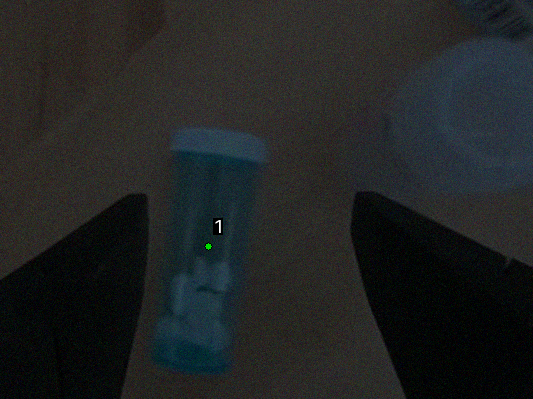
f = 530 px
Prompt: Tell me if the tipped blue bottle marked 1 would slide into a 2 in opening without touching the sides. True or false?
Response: True

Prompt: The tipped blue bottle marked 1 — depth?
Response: 5 in

